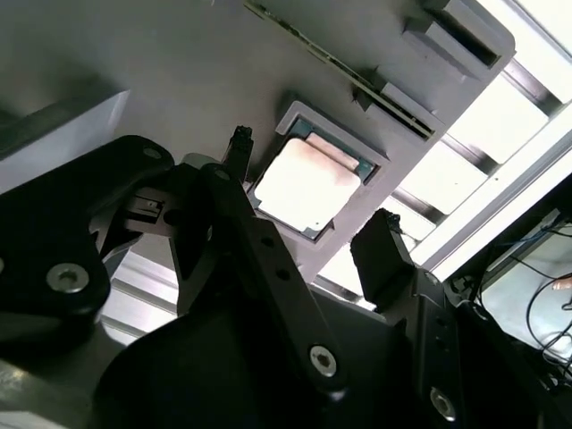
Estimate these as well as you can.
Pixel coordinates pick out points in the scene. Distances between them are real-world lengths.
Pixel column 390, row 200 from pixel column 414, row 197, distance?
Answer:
0.014 m.
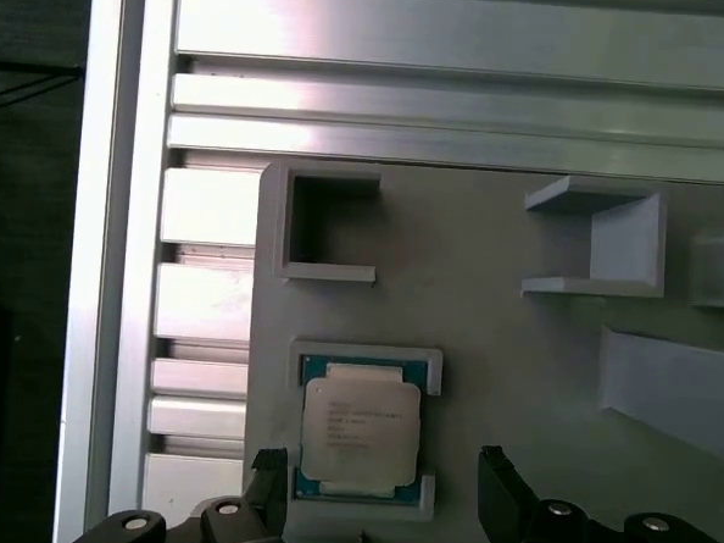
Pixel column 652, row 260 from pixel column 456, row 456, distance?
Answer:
0.103 m.
